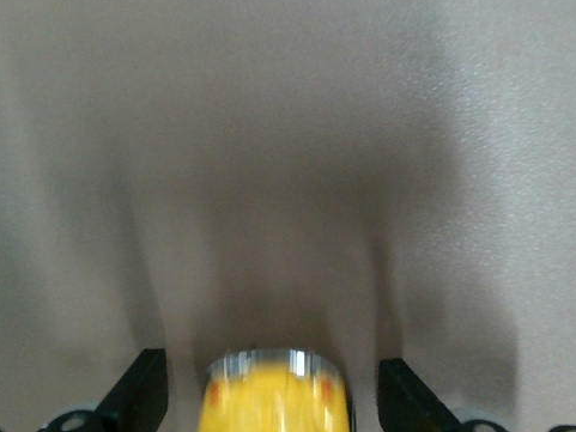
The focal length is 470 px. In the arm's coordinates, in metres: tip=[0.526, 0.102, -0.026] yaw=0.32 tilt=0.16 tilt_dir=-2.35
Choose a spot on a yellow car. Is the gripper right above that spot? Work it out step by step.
Yellow car: pixel (276, 414)
Going straight down, the gripper lands at: (276, 364)
Gap right in the picture ~ 0.009 m
Gap up in the picture ~ 0.013 m, after correcting for the viewing angle (in raw pixels, the point is below the landing spot)
Picture right, in the arm's axes = (cos(yaw), sin(yaw)) = (cos(0.32), sin(0.32)) = (0.949, 0.315)
Picture up, in the arm's axes = (-sin(yaw), cos(yaw)) = (-0.315, 0.949)
Move = gap right * picture right + gap up * picture up = 0.009 * (0.949, 0.315) + 0.013 * (-0.315, 0.949) = (0.004, 0.015) m
Goal = tip + move = (0.526, 0.102) + (0.004, 0.015) = (0.530, 0.117) m
Length of the move = sqrt(0.004**2 + 0.015**2) = 0.016 m
Lined up (within 0.02 m)? 0.016 < 0.02, so yes
